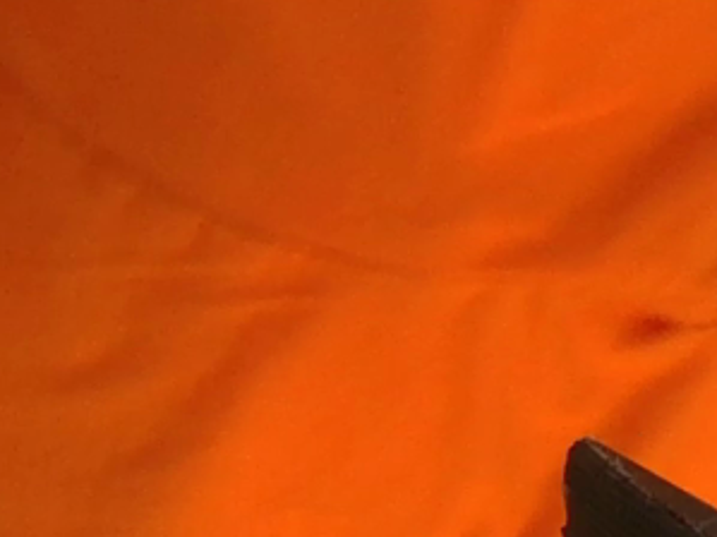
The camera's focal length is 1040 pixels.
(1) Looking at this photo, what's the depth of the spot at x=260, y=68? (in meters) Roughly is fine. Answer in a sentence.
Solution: The spot at x=260, y=68 lies at roughly 0.22 m from the camera.
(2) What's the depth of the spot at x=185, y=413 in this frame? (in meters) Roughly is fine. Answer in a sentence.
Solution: The estimated depth of the spot at x=185, y=413 from the camera is 0.23 m.
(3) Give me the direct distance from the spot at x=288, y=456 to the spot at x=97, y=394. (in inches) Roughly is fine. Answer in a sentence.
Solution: The straight-line distance between the spot at x=288, y=456 and the spot at x=97, y=394 is 2 in.
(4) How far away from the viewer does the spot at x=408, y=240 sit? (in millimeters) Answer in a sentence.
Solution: In this image, the depth of the spot at x=408, y=240 is roughly 252 mm.
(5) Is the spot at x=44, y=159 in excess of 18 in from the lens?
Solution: no
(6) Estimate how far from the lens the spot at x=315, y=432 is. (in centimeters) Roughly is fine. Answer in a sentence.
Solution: Along the camera's viewing axis, the spot at x=315, y=432 is 25 cm out.
